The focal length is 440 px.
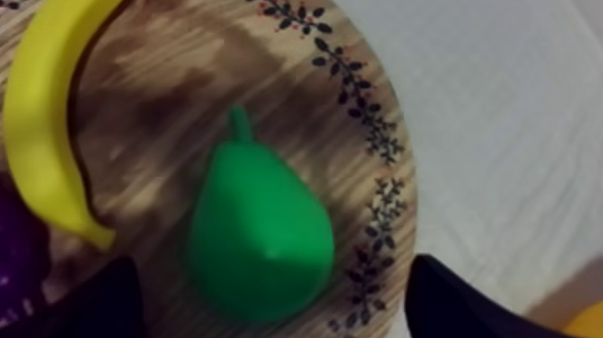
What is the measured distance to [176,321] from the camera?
20.0 cm

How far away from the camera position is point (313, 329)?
209 mm

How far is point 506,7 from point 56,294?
13.33 inches

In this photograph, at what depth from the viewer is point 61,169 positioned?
0.564 ft

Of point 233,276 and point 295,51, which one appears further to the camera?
point 295,51

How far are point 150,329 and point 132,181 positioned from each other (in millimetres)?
74

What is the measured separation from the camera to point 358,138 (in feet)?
0.739

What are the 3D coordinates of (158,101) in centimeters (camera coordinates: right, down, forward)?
(-7.2, -3.4, 21.0)

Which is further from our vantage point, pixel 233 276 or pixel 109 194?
pixel 109 194

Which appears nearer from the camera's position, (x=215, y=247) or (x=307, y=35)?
(x=215, y=247)

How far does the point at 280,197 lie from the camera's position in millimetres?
167

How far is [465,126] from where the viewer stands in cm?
25.6

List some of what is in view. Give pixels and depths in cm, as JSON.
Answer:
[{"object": "banana", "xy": [51, 97], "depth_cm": 17.1}, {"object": "green pear", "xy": [260, 237], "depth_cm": 16.2}, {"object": "brown board", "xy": [182, 63], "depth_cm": 21.5}]

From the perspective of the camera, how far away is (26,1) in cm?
19.1

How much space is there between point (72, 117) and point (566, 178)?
1.049 feet

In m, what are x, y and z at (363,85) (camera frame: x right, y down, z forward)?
(0.033, -0.044, 0.227)

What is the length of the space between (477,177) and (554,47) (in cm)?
13.5

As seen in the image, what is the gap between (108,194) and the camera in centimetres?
20.0
